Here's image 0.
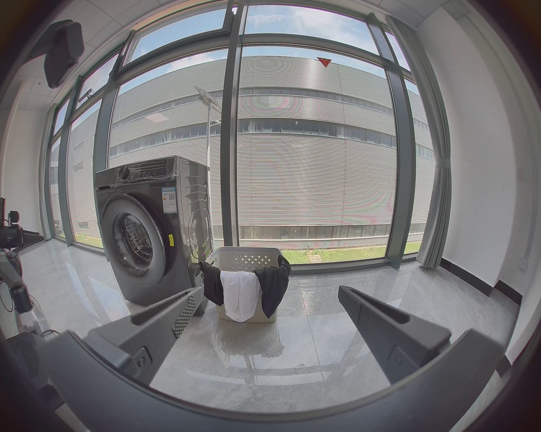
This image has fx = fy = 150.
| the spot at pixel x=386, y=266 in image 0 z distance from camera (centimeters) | 118.3 |
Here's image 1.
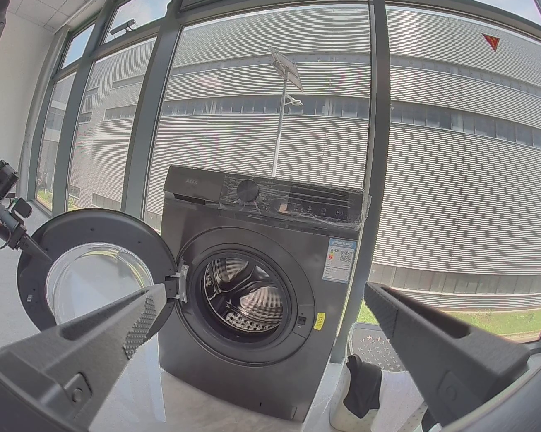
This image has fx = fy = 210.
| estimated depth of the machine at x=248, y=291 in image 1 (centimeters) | 93.2 |
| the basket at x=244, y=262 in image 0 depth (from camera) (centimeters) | 88.5 |
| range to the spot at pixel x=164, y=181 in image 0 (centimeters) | 53.1 |
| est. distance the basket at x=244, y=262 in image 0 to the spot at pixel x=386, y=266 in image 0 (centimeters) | 137.6 |
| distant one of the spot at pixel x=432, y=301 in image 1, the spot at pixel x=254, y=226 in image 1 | spot at pixel x=432, y=301 in image 1 |
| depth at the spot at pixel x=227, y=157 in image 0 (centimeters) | 91.3 |
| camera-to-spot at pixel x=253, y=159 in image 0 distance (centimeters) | 105.0 |
